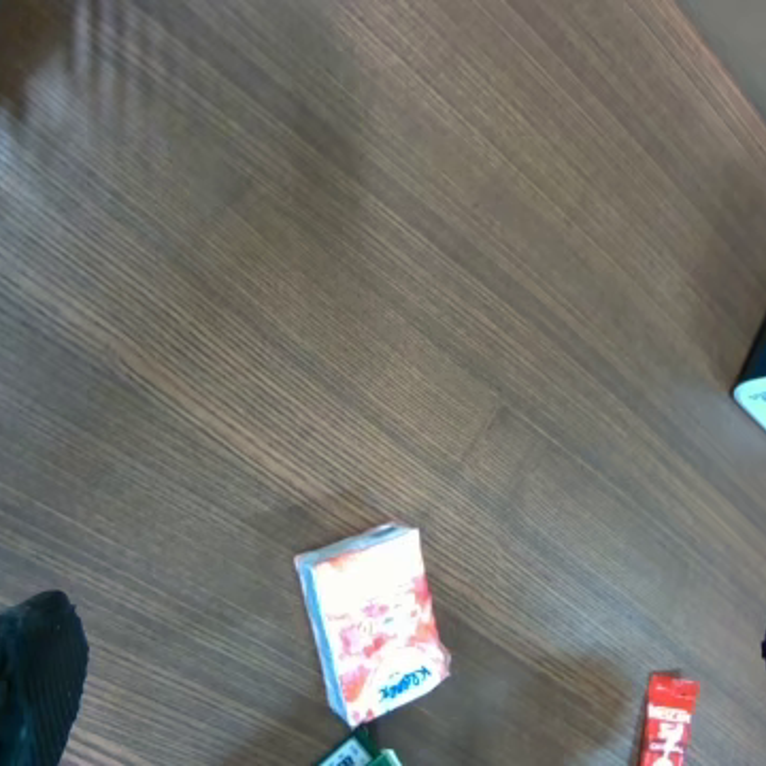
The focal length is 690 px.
how far left or right do the fingers have to go to be in line with the red packet at (671,698)
Use centimeters. No need to be exact. 14 centimetres right.
Depth to the red packet at (671,698), please. Use centimeters. No need to be exact. 41 centimetres.
Should the gripper go up or down in the onboard camera view so it's aimed squarely at the red packet at (671,698)? Down.
